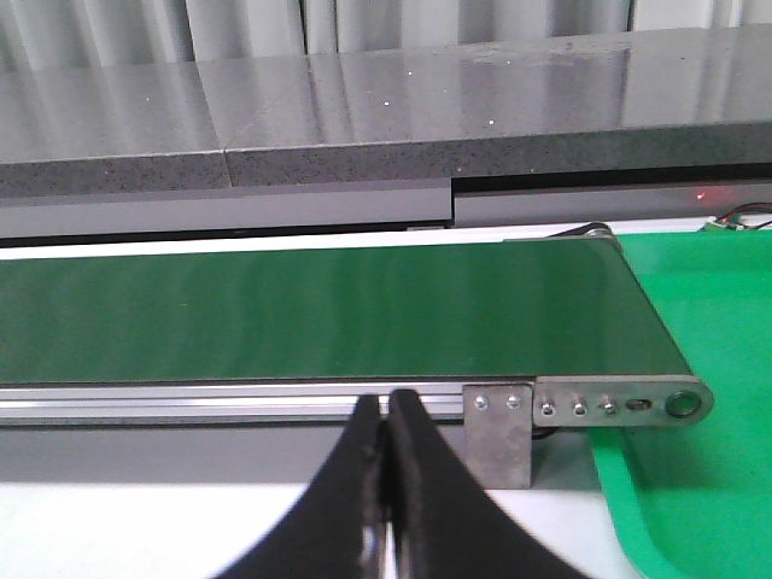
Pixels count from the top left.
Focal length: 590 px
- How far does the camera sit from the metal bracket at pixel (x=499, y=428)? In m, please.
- 0.298 m
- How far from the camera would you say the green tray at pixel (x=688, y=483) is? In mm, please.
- 307 mm
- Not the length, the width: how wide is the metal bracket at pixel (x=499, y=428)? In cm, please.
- 3.3 cm
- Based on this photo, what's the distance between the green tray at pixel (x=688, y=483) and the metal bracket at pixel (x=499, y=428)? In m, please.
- 0.103 m
